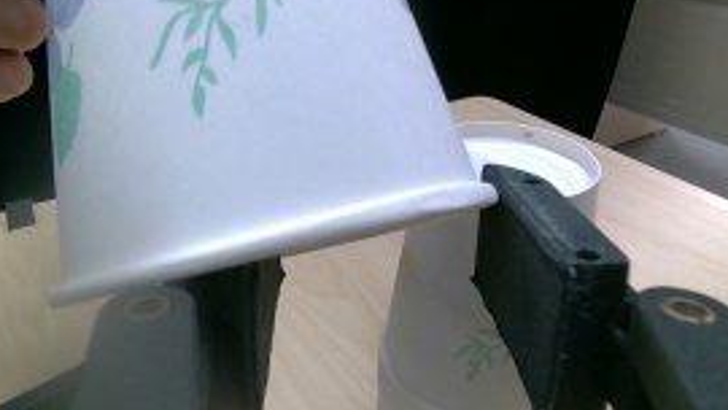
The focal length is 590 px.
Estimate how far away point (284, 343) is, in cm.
35.7
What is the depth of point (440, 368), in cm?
18.4
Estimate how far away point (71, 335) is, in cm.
36.9
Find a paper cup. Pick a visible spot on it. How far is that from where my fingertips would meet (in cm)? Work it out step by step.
Where the fingertips would meet: pixel (374, 209), depth ≈ 11.2 cm
Paper cup: pixel (244, 66), depth ≈ 9.4 cm
Ahead = object depth - fingertip depth = 9.4 - 11.2 = -1.8 cm
Right of the fingertips ≈ -2.2 cm
Down from the fingertips ≈ -2.4 cm
Total distance = sqrt(ahead^2 + right^2 + down^2) = sqrt((-1.8)^2 + (-2.2)^2 + (-2.4)^2) = 3.7 cm
